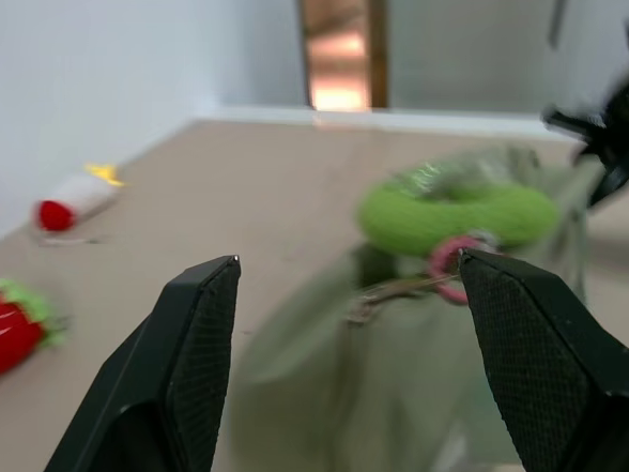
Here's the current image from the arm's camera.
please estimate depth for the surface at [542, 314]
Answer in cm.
The depth is 6.8 cm.
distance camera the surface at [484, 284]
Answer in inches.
About 3.6 in.
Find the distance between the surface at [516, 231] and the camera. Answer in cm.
Estimated at 16.9 cm.
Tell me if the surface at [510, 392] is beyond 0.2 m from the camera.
no
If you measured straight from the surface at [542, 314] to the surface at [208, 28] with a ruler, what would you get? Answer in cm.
roughly 91.2 cm
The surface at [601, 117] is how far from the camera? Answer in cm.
29.1 cm or so.
